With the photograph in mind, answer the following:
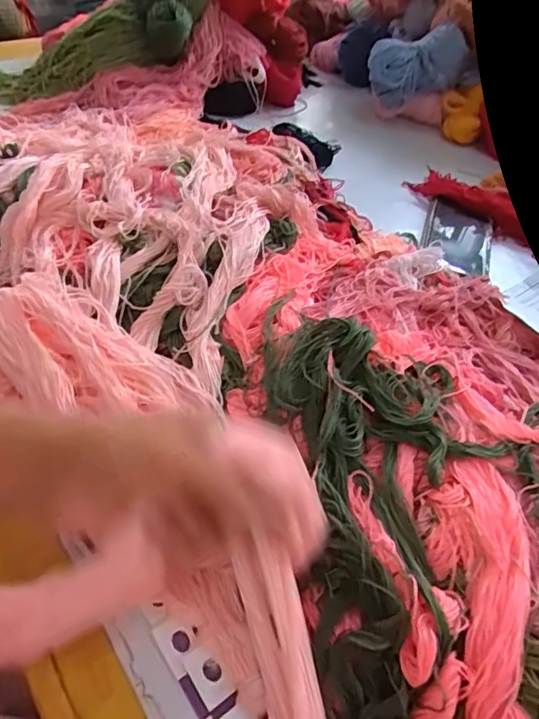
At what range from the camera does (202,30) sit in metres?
0.74

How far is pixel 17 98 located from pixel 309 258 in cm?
55.4

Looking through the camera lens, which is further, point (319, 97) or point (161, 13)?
point (319, 97)

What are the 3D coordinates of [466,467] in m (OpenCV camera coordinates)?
(0.121, 0.066, 0.324)

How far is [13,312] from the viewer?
37.7 centimetres

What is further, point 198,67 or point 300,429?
point 198,67

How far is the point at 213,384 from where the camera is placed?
0.37m

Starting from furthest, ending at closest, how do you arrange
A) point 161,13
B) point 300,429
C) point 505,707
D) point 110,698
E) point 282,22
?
point 282,22 > point 161,13 > point 300,429 > point 110,698 > point 505,707

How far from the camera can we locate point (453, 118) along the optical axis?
0.80 metres

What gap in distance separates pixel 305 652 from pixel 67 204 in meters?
0.40

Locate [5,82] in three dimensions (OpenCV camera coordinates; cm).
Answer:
(-38.3, -40.0, 76.1)

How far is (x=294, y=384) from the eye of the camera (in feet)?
1.20

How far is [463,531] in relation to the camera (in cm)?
29.7

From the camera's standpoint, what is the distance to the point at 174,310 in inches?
16.00

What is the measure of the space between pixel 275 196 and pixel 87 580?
0.36 meters

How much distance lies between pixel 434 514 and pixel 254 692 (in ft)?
0.46

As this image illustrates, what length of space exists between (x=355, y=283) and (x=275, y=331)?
112 millimetres

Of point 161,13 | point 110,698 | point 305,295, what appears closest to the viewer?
point 110,698

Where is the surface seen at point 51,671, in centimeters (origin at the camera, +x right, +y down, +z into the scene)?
(-12.2, 17.5, 29.5)

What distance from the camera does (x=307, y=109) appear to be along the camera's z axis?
0.84 metres

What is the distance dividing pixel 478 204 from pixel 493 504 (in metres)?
0.45

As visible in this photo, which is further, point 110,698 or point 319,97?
point 319,97

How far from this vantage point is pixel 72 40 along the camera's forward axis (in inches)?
28.62
